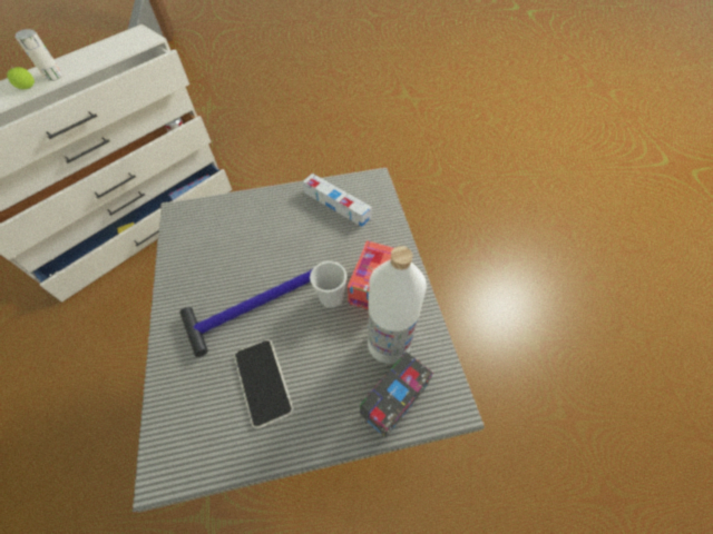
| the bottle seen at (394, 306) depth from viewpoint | 575 millimeters |
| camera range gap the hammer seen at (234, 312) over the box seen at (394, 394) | 148 millimeters |
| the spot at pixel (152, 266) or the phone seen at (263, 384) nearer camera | the phone seen at (263, 384) |
